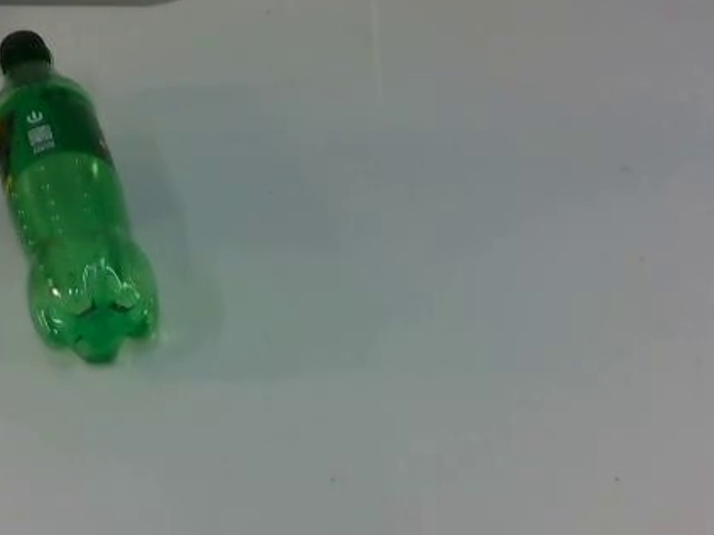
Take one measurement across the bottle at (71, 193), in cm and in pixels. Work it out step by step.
Physical span ≈ 5.6 cm
Edges: (10, 208), (119, 183)
Span in pixels = √((119 − 10)² + (208 − 183)²) = 112 px
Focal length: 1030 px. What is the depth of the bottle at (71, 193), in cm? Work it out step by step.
Depth = focal length × physical span ÷ span in pixels = 1030 × 5.6 ÷ 112 = 51.5 cm
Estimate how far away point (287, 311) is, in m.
0.53
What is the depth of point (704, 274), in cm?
53.8
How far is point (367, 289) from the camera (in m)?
0.54
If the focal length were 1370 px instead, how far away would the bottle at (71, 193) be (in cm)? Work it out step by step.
Depth = focal length × physical span ÷ span in pixels = 1370 × 5.6 ÷ 112 = 68.5 cm
